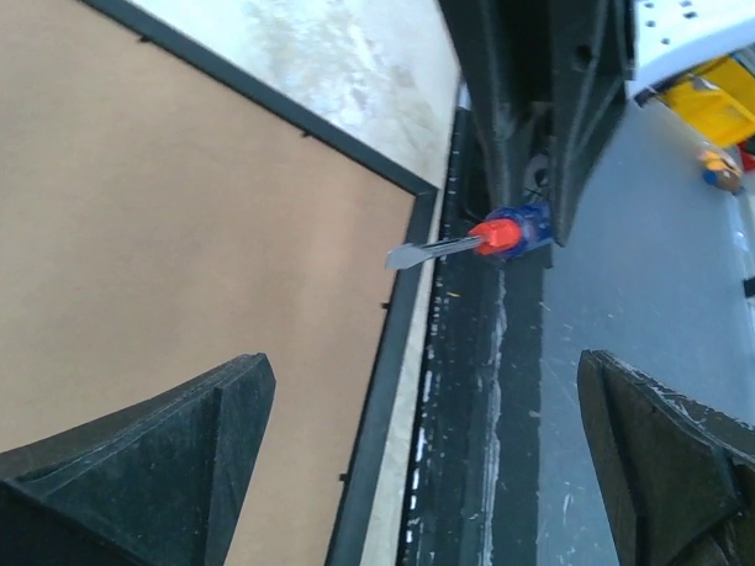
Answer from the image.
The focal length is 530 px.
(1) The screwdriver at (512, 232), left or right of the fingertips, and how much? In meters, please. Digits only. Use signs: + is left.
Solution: -0.031
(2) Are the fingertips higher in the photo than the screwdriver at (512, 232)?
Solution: No.
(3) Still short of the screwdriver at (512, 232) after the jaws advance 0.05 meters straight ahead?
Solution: Yes.
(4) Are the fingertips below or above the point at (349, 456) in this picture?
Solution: Above.
